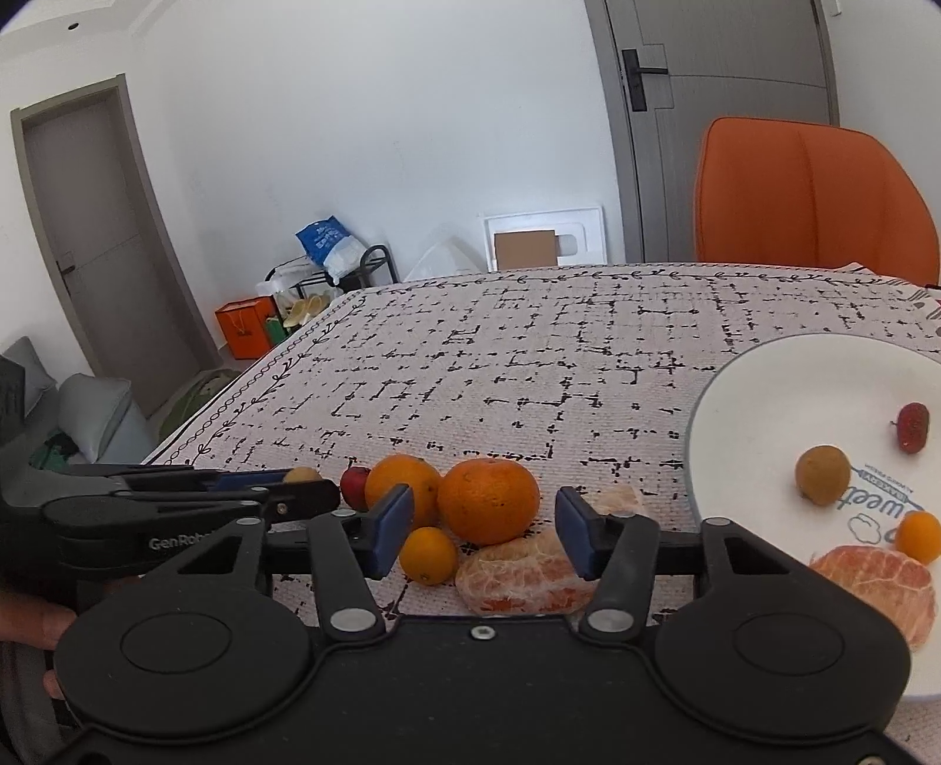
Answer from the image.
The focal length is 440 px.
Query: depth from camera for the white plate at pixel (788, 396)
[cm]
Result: About 18.8 cm.
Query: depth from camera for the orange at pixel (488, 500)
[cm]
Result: About 17.2 cm.
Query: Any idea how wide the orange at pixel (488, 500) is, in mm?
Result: I'd estimate 43 mm.
